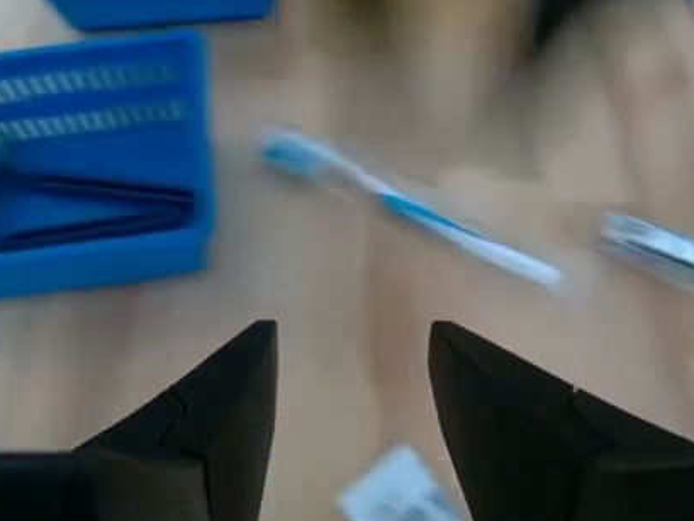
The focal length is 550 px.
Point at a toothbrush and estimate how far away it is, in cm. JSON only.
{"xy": [292, 153], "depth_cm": 28.5}
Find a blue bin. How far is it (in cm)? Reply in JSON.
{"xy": [92, 106], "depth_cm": 28.4}
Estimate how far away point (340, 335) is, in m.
0.251
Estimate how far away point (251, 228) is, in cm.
27.7
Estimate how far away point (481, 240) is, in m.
0.264
